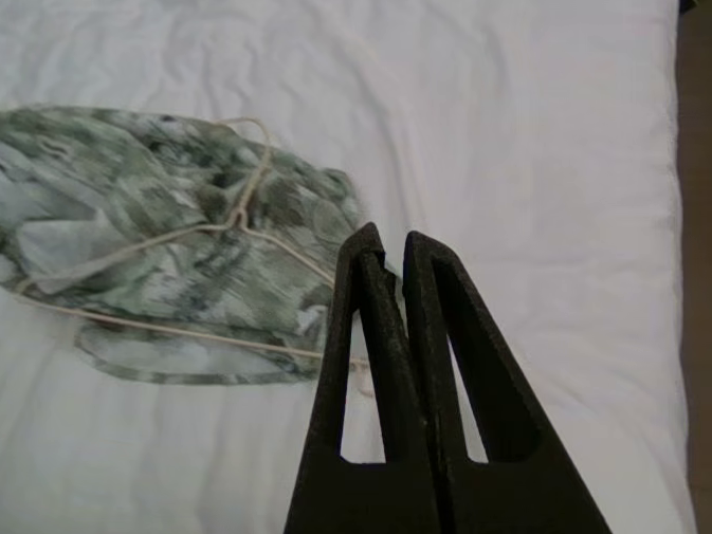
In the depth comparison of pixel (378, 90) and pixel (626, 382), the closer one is pixel (626, 382).
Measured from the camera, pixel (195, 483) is 578 millimeters away.
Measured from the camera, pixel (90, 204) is 690 millimeters away.
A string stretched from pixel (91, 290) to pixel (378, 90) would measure 364 millimeters.
